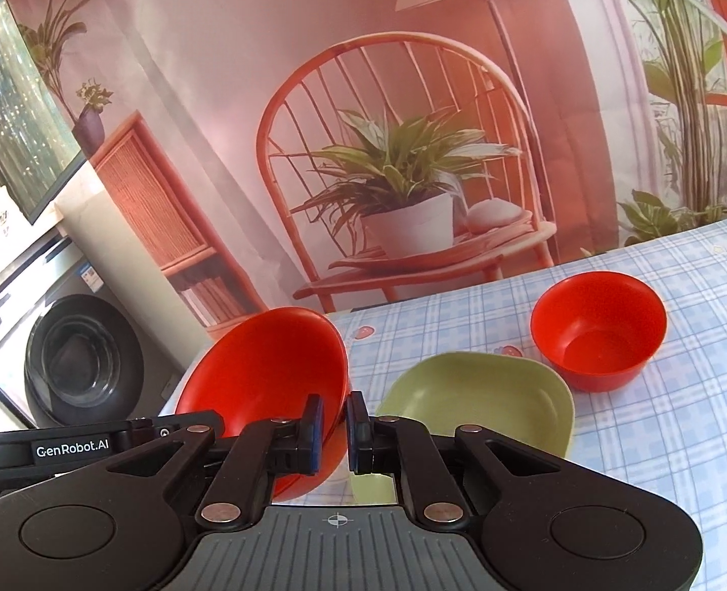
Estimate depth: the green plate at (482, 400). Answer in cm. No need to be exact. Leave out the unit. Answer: 27
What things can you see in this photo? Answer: Red bowls, a green dish, a checked tablecloth, a black gripper, a backdrop with a chair and plants, and a front-loading machine with a round door.
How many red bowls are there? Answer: There are two red bowls.
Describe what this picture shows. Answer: A black gripper holds up some tableware over a table with a blue and white checked cloth, in front of a pinkish printed backdrop of a room.
